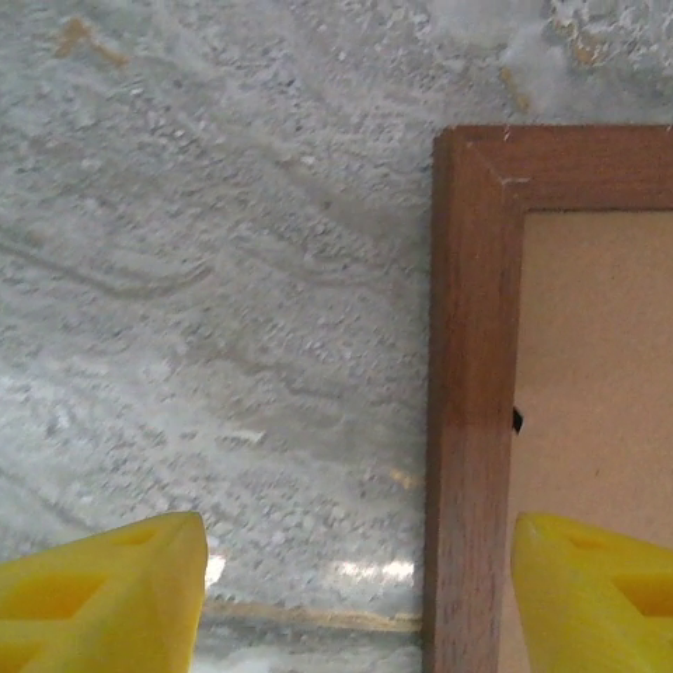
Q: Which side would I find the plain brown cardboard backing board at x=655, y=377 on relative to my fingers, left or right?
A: To reach the plain brown cardboard backing board at x=655, y=377, the hand has to go right.
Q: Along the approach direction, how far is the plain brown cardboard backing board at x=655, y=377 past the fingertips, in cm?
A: Only counting the approach direction, the plain brown cardboard backing board at x=655, y=377 is forward of the fingertip plane by 4.3 cm.
